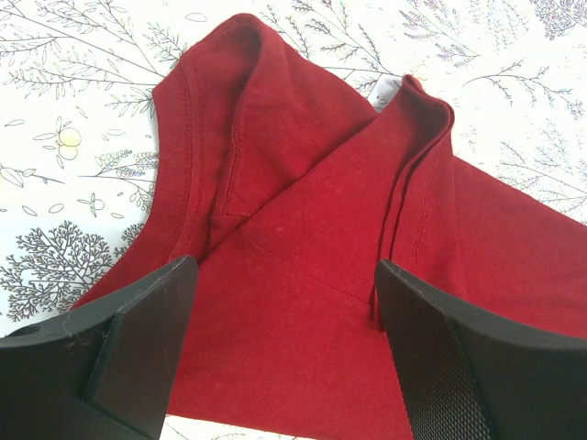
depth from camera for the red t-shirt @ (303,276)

220 mm

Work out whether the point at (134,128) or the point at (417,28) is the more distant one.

The point at (417,28)

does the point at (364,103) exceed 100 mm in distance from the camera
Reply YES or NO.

YES

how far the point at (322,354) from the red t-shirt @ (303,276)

56 mm

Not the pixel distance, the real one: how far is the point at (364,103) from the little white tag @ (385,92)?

24 mm

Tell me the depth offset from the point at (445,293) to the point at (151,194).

93 mm

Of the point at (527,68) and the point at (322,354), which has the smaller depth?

The point at (322,354)

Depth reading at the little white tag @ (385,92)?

235 mm

